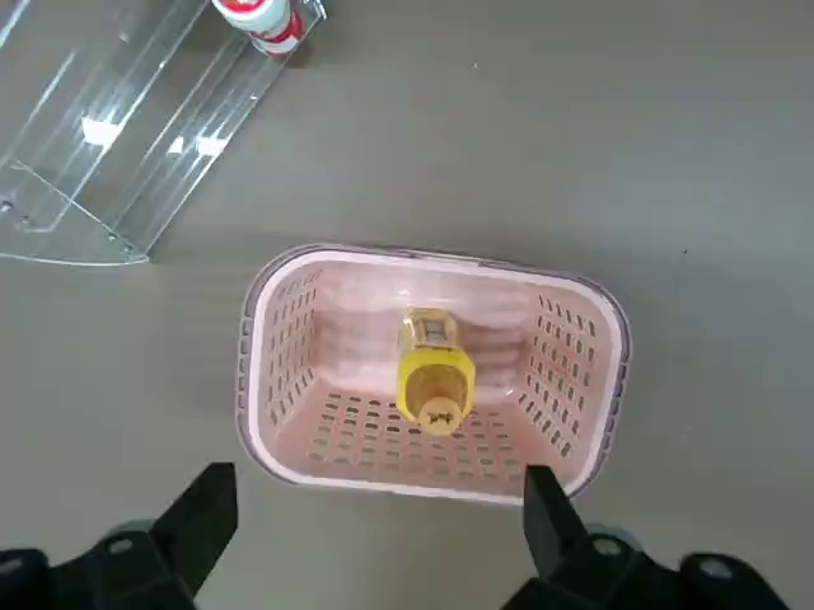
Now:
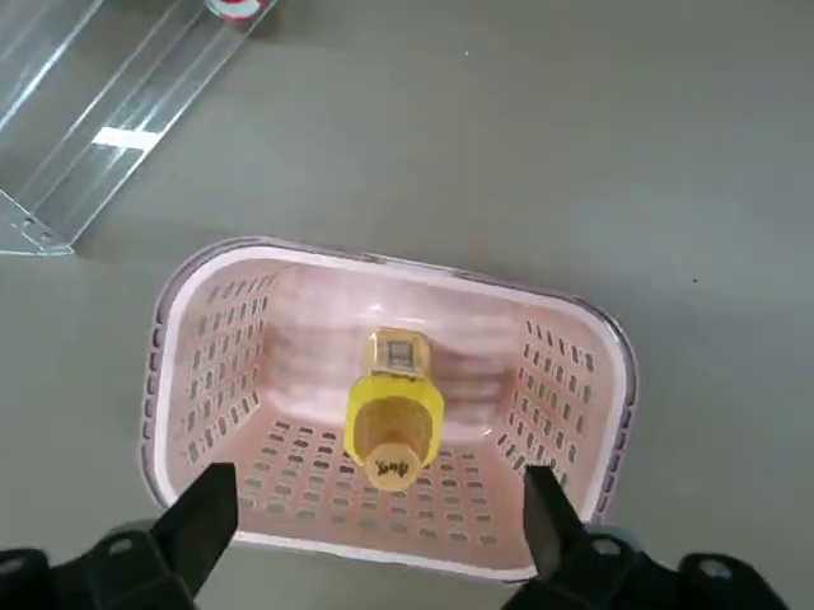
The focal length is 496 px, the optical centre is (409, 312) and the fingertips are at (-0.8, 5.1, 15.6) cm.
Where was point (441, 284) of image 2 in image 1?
[466, 271]
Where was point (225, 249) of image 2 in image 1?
[293, 256]
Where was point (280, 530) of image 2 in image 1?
[346, 476]
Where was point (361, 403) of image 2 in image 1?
[410, 370]
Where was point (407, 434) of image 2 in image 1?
[449, 391]
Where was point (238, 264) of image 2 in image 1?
[303, 267]
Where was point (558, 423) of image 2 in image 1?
[569, 380]
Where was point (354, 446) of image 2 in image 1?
[406, 404]
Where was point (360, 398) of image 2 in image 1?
[408, 367]
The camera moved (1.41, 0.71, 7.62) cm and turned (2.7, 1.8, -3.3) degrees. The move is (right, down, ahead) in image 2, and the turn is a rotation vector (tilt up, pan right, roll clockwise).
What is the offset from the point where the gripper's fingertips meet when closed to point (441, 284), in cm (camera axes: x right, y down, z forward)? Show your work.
Same point in image 1: (466, 271)
Lens distortion: small, but there's too little parallax to triangulate reliably
Depth ≈ 29.8 cm
Right of the camera = (x − centre x) × depth ÷ focal length = (441 − 409) × 29.8 ÷ 496 = 1.9 cm
Down from the camera = (y − centre y) × depth ÷ focal length = (284 − 312) × 29.8 ÷ 496 = -1.7 cm
From the fingertips = (right, down, depth) − fingertips = (1.9, -1.7, 29.8) − (-0.8, 5.1, 15.6) = (2.7, -6.8, 14.2) cm
Between the fingers? no
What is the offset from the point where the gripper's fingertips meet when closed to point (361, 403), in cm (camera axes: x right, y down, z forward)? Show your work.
Same point in image 1: (410, 370)
Lens distortion: small
Without the rotation = (410, 370) rotated by (-2.7, -1.8, 3.3) degrees = (390, 393)
Disparity in x = 390 − 361 = 29 px
Pixels from centre = 390 − 409 = -19 px
Depth = (focal length × move right − pixels from centre × move ahead) ÷ disparity = (496 × 1.41 − (-19) × 7.62) ÷ 29 = (699.36 − (-144.78)) ÷ 29 = 844.14 ÷ 29 = 29.1 cm
Right of the camera = (x − centre x) × depth ÷ focal length = (361 − 409) × 29.1 ÷ 496 = -2.8 cm
Down from the camera = (y − centre y) × depth ÷ focal length = (403 − 312) × 29.1 ÷ 496 = 5.3 cm
From the fingertips = (right, down, depth) − fingertips = (-2.8, 5.3, 29.1) − (-0.8, 5.1, 15.6) = (-2.0, 0.2, 13.5) cm
Between the fingers? no
